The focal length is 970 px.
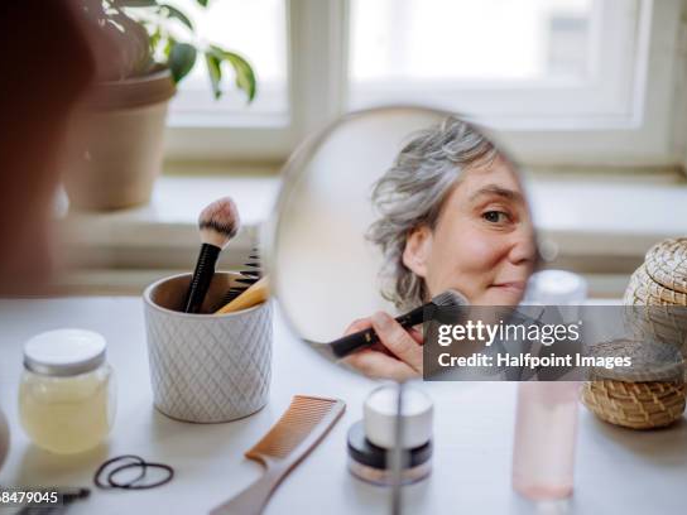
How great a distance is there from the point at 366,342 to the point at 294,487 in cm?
13

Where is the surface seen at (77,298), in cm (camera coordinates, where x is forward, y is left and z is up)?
(105, 29, -4)

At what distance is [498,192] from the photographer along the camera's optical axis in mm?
660

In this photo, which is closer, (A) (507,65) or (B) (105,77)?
(B) (105,77)

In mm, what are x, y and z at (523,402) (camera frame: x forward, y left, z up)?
(744, -139, -112)

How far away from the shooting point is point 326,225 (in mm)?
665

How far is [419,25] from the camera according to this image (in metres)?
1.29

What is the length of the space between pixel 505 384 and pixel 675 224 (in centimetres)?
37

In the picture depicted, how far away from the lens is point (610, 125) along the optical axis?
4.07 feet

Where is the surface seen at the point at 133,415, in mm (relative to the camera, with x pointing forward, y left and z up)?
(827, 179, -135)

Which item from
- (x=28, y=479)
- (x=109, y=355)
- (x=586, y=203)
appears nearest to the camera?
(x=28, y=479)

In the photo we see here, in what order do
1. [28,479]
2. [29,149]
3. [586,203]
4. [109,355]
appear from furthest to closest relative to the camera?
[586,203]
[109,355]
[28,479]
[29,149]

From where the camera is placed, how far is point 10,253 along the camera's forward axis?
650mm

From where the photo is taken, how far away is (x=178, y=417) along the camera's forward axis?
0.81 m

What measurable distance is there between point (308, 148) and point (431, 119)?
0.09m

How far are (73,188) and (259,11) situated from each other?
0.35 m

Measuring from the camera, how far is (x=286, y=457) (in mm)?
761

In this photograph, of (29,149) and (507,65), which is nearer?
(29,149)

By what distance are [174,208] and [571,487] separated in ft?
2.04

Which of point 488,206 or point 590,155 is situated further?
point 590,155

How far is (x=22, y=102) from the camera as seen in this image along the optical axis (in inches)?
23.6

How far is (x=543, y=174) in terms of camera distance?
1.27 m

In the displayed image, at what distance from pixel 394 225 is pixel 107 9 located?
1.61 ft
